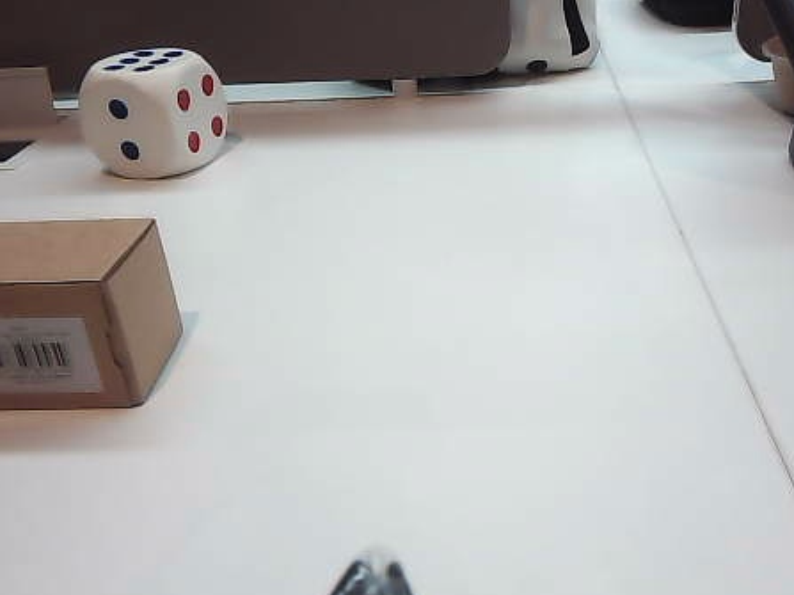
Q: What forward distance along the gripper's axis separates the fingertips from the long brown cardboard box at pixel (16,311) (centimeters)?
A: 22.0
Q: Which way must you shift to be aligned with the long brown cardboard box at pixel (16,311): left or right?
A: left
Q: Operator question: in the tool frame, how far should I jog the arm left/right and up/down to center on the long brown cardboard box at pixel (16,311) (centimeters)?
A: left: 18.4, down: 12.5
